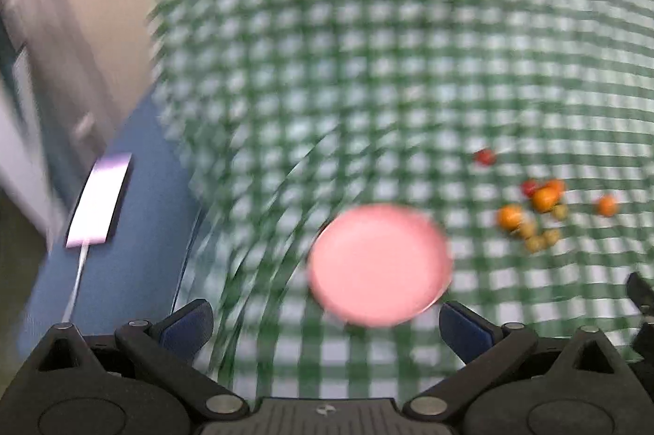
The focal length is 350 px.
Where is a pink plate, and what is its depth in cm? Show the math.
Pixel: (380, 264)
Endpoints: (308, 265), (451, 265)
Apparent size = 451 − 308 = 143 px
Actual size ≈ 20.4 cm
Distance = focal length × actual size / apparent size = 350 × 20.4 / 143 = 49.9 cm
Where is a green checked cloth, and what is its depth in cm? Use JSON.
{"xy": [338, 64], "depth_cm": 65.8}
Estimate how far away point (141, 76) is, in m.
0.921
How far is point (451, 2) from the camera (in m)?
0.582
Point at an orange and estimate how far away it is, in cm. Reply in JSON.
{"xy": [510, 215], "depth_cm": 49.8}
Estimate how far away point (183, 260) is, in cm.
49.8
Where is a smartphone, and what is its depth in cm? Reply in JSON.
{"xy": [97, 209], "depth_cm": 40.3}
